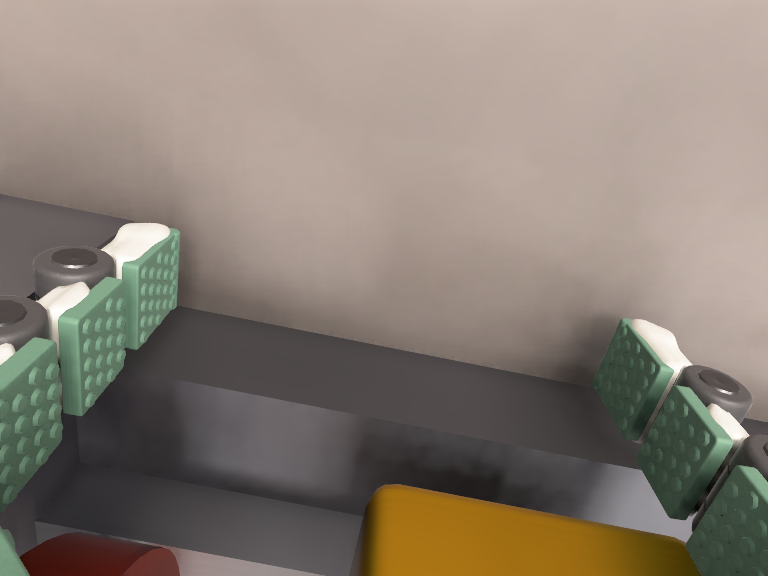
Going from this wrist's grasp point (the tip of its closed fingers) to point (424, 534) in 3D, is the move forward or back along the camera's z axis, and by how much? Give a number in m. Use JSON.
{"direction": "back", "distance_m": 0.046}

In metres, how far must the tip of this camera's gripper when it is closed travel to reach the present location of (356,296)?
0.019

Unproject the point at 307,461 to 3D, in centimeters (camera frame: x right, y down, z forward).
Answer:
(-2.0, 4.6, 14.9)

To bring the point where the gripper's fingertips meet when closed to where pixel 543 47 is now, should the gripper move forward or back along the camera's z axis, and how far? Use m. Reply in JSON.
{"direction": "back", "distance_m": 0.018}

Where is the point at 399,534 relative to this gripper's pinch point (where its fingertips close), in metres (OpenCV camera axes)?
(-0.001, 0.039, -0.047)

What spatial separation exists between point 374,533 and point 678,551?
6.1 cm

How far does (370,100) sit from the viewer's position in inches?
5.51

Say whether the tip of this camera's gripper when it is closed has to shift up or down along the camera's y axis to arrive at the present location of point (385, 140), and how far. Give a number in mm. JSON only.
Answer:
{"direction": "up", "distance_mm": 44}

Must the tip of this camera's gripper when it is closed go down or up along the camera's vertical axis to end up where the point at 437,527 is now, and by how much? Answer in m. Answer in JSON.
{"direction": "down", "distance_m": 0.039}

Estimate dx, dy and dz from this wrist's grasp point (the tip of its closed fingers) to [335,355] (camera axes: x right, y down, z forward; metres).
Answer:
(-0.018, 0.014, 0.013)

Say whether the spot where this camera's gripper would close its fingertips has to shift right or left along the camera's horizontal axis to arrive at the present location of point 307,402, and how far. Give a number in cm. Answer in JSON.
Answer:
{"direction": "left", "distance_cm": 2.3}

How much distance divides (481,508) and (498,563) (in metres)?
0.012

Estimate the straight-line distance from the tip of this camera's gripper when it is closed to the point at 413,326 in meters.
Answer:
0.020

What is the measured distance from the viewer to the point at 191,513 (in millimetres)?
147

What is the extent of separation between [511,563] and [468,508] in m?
0.013

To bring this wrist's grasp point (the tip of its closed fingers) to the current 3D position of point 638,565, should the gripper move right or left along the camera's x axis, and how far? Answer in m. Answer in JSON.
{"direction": "right", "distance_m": 0.045}

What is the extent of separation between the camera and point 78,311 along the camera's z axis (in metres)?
0.100

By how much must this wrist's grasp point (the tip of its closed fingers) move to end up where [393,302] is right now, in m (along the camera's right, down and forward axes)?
(-0.001, -0.002, 0.015)

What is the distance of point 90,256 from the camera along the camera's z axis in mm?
116

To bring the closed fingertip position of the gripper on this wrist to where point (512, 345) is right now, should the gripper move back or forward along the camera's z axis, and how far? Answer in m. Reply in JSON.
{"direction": "forward", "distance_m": 0.019}
